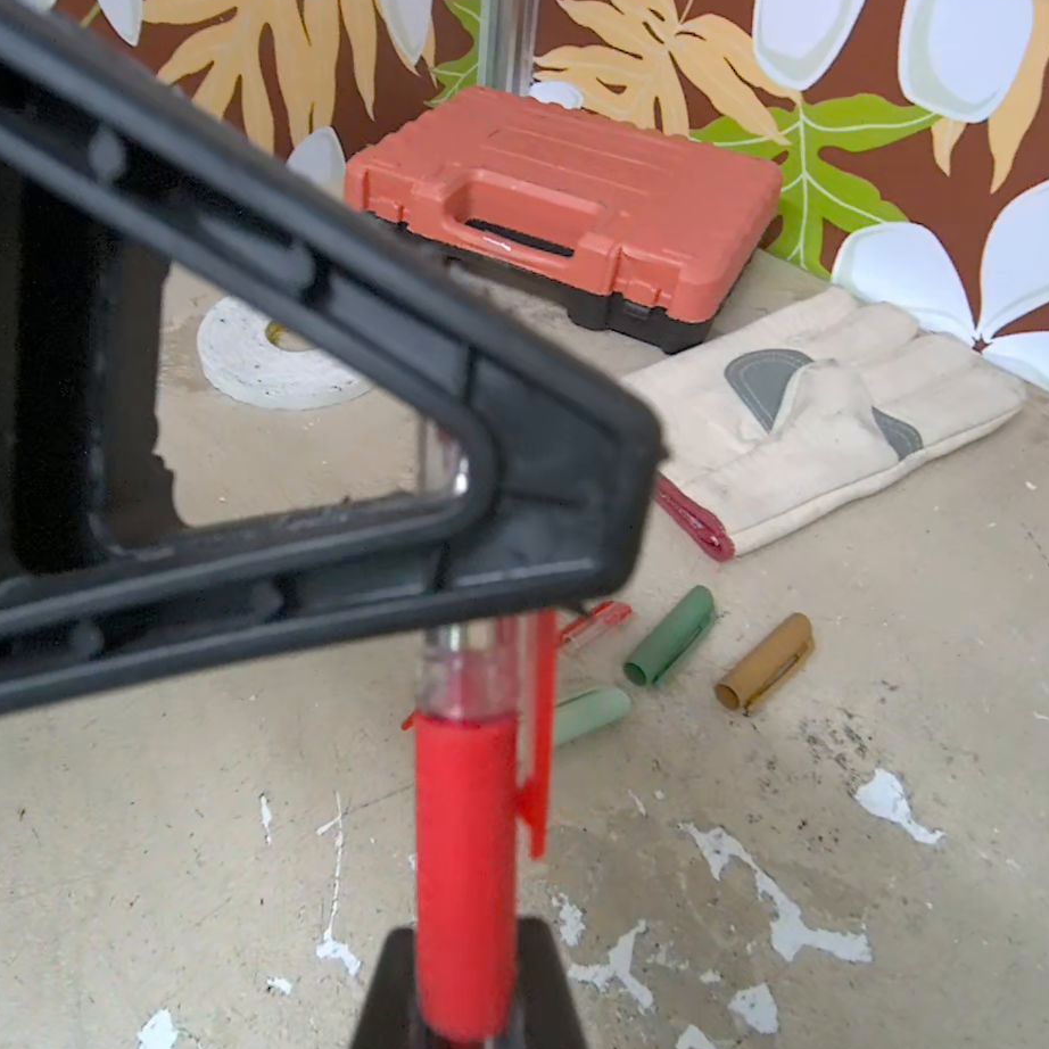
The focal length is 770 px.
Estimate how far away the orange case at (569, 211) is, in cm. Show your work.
Actual size ≈ 26.1 cm
Edges: (364, 150), (743, 263)
Size in the image = sqrt((743 - 364)^2 + (263 - 150)^2) = 395 px
Depth = focal length * actual size / size in the image = 770 * 26.1 / 395 = 50.9 cm
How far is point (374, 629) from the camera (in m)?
0.066
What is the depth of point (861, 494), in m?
0.399
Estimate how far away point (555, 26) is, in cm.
68.9
